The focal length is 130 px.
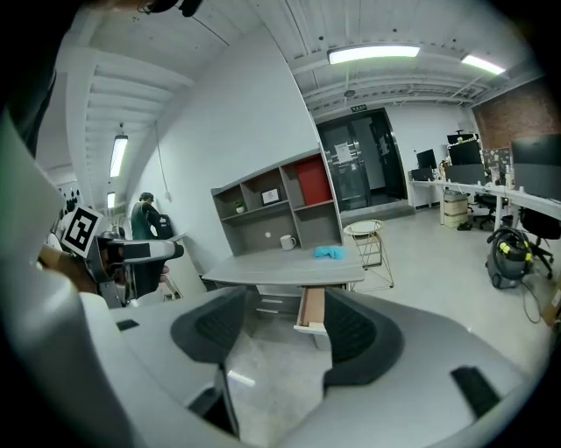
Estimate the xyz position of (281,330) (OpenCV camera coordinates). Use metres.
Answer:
(-0.012, 0.974, 1.010)

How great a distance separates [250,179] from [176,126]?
1.416 meters

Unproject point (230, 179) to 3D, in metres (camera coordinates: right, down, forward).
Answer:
(-0.446, -0.369, 1.064)

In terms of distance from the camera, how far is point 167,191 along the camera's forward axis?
149.7 cm

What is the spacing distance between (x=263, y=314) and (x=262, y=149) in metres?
1.540

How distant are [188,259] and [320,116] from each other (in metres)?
3.681

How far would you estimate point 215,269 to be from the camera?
3.060 feet

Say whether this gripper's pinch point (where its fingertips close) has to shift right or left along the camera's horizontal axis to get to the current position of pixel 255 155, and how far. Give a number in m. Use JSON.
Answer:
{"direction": "left", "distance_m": 0.201}

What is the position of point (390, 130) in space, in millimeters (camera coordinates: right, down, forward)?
(2525, -2174, 2235)

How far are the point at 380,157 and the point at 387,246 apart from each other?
108.93 inches

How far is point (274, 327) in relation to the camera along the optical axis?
1055mm

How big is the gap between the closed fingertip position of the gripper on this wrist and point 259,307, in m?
1.143

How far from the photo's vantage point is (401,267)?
120.8cm

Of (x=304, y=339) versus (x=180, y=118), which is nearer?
(x=304, y=339)

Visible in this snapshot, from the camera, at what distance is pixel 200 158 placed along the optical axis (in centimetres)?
113.0

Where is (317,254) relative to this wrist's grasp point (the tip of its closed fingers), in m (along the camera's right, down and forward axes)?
(0.197, 0.120, 0.603)

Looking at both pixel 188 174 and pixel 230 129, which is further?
pixel 188 174

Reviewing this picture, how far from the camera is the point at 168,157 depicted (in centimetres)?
132.9

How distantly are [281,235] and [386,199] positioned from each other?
11.869ft

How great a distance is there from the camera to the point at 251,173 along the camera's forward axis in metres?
0.967

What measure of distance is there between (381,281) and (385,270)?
19.6 cm

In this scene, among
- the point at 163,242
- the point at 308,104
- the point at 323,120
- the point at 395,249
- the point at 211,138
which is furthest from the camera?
the point at 323,120

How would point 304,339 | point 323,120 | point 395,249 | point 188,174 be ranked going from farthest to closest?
1. point 323,120
2. point 395,249
3. point 188,174
4. point 304,339

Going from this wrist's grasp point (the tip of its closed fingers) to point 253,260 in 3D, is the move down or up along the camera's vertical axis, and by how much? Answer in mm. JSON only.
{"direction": "down", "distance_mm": 220}

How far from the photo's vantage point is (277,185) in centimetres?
93.8

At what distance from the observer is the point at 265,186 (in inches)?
38.25

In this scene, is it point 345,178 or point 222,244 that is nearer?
point 222,244
